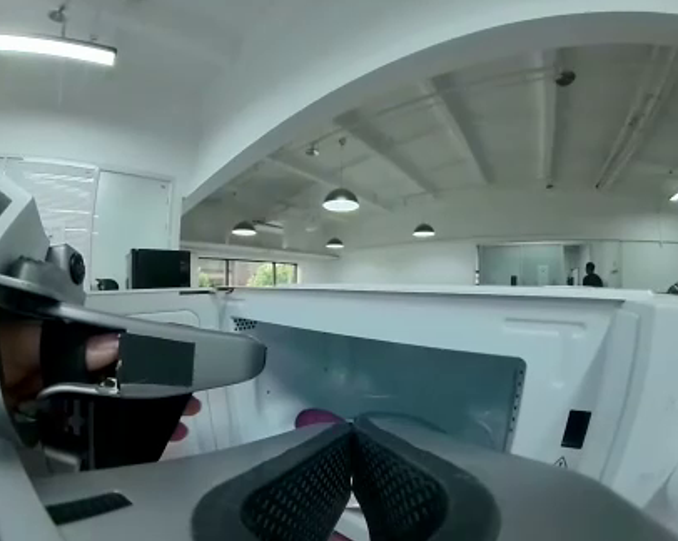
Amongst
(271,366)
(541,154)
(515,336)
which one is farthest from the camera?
(541,154)

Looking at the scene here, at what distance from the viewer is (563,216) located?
12.529ft

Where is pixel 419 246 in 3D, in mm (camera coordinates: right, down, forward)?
(1790, -558, 5419)

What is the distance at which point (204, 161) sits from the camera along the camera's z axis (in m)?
2.637

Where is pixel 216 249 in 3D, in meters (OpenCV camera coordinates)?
(-2.640, -0.475, 5.209)

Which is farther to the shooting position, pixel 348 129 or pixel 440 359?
pixel 348 129

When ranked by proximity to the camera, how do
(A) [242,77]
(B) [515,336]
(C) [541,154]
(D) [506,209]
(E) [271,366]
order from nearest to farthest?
(B) [515,336] < (E) [271,366] < (A) [242,77] < (C) [541,154] < (D) [506,209]

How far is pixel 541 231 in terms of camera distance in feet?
13.361

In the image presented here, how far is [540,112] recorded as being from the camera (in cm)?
256.1

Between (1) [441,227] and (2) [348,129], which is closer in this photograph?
(2) [348,129]

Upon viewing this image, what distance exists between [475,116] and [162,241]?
14.456ft

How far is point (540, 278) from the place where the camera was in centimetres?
406.2

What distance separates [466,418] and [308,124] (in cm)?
190.2

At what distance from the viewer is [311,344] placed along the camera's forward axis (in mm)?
402

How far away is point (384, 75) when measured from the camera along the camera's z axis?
1.208 metres

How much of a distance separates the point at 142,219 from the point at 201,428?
3.328m

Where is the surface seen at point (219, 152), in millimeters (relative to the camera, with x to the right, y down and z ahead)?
(-1215, -1204, 2369)

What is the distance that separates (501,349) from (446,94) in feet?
12.134

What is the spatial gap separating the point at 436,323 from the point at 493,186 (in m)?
5.869

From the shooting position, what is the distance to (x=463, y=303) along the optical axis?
5.00 inches

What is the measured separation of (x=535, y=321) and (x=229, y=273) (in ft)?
19.261

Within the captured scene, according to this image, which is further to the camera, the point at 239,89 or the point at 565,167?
the point at 565,167

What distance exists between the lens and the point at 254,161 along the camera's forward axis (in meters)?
2.178
